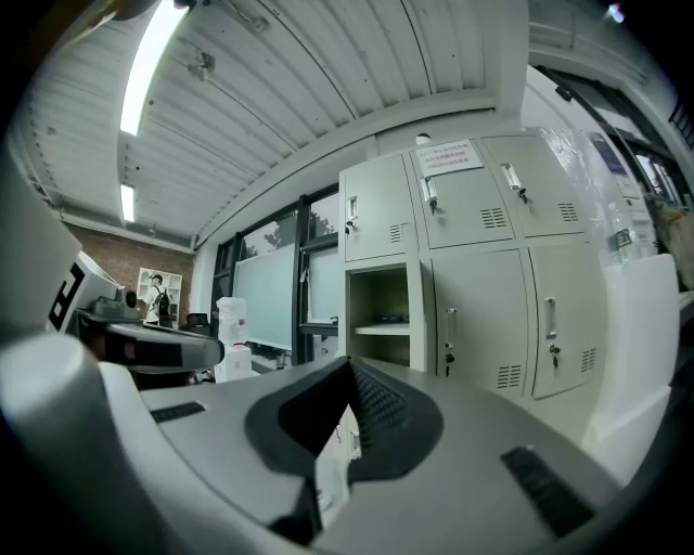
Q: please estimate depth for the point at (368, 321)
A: Around 74.9 centimetres
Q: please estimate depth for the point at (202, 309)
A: Around 268.3 centimetres
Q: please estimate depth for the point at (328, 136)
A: Around 133.8 centimetres
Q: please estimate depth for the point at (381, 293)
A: Around 91.4 centimetres
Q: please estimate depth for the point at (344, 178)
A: Around 66.7 centimetres
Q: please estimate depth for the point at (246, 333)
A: Around 144.3 centimetres
